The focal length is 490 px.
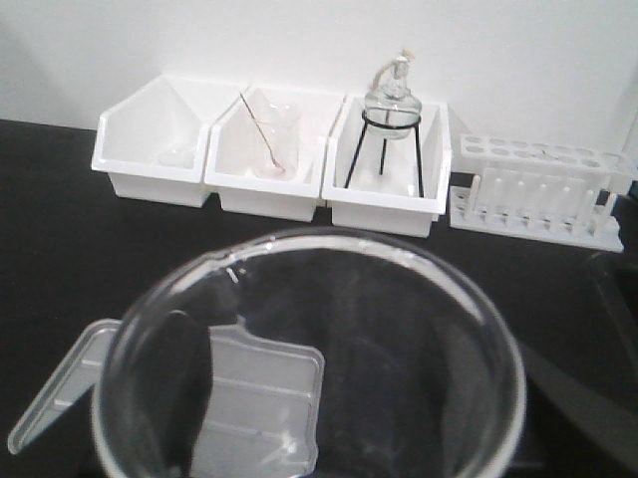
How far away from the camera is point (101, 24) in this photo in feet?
2.62

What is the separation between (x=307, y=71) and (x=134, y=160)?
0.30 meters

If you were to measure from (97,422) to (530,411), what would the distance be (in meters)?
0.07

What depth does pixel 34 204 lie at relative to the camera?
69.0 centimetres

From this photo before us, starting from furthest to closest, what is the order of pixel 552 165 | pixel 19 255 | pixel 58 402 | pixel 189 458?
pixel 552 165 > pixel 19 255 > pixel 58 402 > pixel 189 458

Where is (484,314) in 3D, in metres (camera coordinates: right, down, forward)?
(0.032, 0.017, 0.095)

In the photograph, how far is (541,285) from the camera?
1.913 feet

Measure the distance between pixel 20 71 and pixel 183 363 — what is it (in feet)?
3.17

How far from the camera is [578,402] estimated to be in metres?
0.08

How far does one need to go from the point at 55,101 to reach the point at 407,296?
95.7 cm

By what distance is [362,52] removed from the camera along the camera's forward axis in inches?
29.47

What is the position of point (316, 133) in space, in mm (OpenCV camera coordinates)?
(-4, -148, 807)

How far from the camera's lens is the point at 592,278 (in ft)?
1.96

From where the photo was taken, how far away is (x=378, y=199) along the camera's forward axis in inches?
24.24

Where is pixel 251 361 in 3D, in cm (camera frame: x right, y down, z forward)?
(-1.6, 3.4, 12.1)

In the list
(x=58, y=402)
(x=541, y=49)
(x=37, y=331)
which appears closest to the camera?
(x=58, y=402)

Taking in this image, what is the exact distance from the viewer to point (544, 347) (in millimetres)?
500

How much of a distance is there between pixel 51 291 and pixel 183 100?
40.8 centimetres

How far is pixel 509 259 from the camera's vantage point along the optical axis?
0.62 meters

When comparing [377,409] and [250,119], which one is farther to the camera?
[250,119]

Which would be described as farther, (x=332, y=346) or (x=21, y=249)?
(x=21, y=249)

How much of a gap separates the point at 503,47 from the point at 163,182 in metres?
0.52

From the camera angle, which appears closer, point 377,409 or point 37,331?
point 377,409
